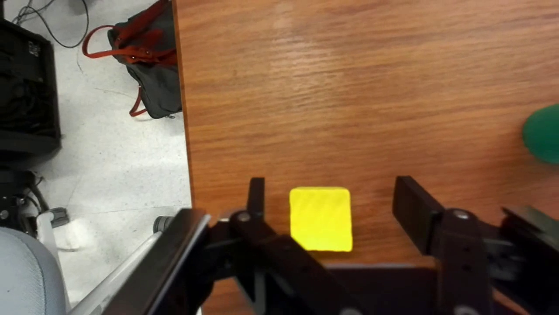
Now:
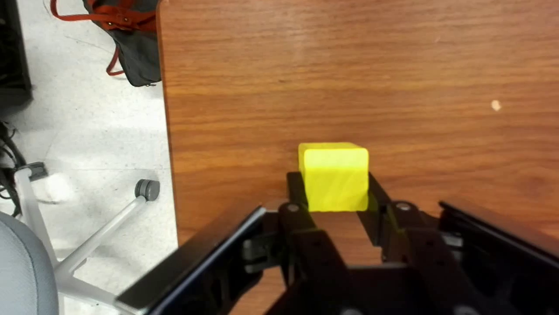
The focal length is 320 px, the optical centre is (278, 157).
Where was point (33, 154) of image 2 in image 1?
[57, 200]
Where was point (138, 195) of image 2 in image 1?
[156, 231]
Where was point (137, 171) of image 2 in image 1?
[156, 209]
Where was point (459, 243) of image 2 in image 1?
on the gripper
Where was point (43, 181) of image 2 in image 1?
[64, 228]
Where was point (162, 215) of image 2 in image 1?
hidden
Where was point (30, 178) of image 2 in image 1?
[52, 223]
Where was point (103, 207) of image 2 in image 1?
[121, 251]
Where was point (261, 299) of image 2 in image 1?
[276, 158]
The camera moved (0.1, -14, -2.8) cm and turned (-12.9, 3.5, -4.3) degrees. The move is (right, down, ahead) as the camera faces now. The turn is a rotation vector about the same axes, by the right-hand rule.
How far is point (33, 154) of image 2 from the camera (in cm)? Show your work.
In image 1: (57, 200)
Lens distortion: small
Without the rotation = (57, 200) rotated by (12.9, -3.5, 4.3) degrees = (27, 110)
Disparity in y = 110 - 154 = -44 px
Pixels from centre = 110 - 157 = -47 px
Depth = (focal length × move down - pixels from centre × move ahead) / disparity = (320 × (-14) - (-47) × (-2.8)) / (-44) = (-4480 - 131.6) / (-44) = -4611.6 / (-44) = 104.8 cm
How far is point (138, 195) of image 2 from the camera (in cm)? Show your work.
In image 1: (156, 231)
Lens distortion: small
Without the rotation = (156, 231) rotated by (12.9, -3.5, 4.3) degrees = (134, 149)
Disparity in y = 149 - 195 = -46 px
Pixels from centre = 149 - 157 = -8 px
Depth = (focal length × move down - pixels from centre × move ahead) / disparity = (320 × (-14) - (-8) × (-2.8)) / (-46) = (-4480 - 22.4) / (-46) = -4502.4 / (-46) = 97.9 cm
